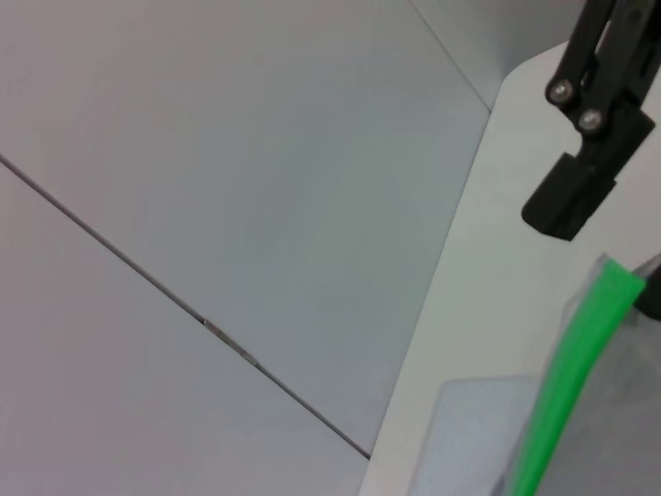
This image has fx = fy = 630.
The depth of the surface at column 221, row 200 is 40.1 centimetres.
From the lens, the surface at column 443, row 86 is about 60.1 centimetres away.
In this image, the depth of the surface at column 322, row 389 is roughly 42.7 centimetres.
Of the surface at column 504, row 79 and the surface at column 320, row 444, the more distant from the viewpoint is the surface at column 504, row 79.
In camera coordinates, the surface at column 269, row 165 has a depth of 43.4 centimetres.
